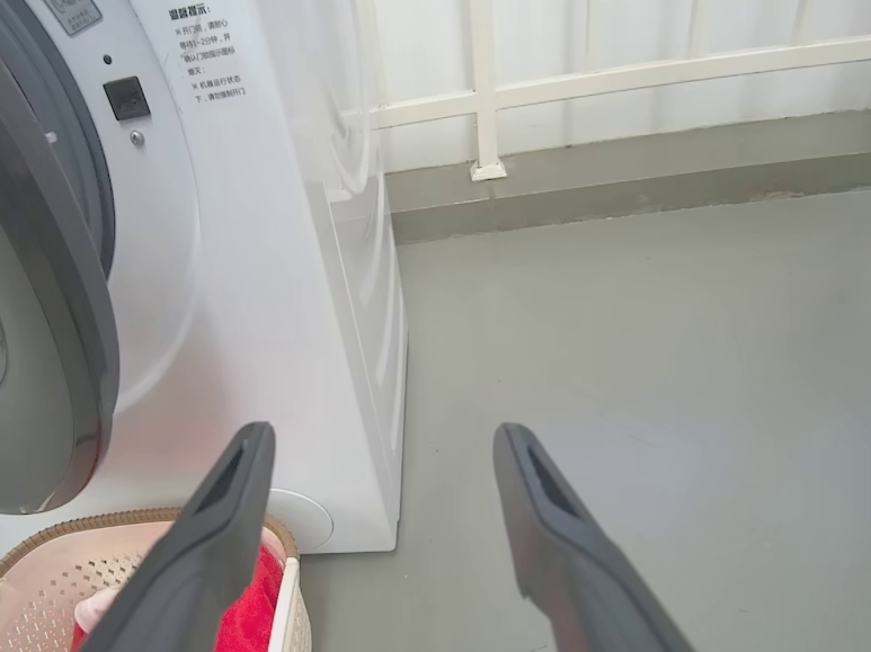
To reach the basket at pixel (x=78, y=560), the printed notice would have to move horizontally in the image, toward the left.
Vertical direction in the photo, the basket at pixel (x=78, y=560) to the printed notice: up.
Which way the white washing machine at pixel (x=23, y=250) moves to reach the printed notice, left or right in the image: right.
the basket at pixel (x=78, y=560) is the destination; in depth from the camera, the printed notice goes farther
The way the white washing machine at pixel (x=23, y=250) must go, vertically in the frame, to land at the printed notice is up.
versus the basket at pixel (x=78, y=560), the white washing machine at pixel (x=23, y=250) in camera depth: closer
